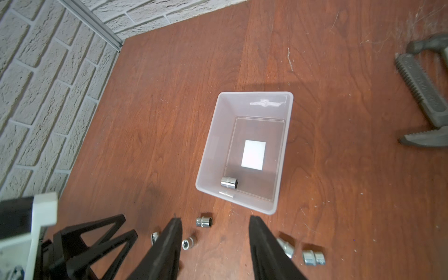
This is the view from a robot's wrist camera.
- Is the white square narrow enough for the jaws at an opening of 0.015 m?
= No
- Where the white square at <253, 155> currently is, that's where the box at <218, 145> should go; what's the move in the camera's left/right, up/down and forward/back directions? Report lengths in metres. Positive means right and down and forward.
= [0.061, 0.017, 0.010]
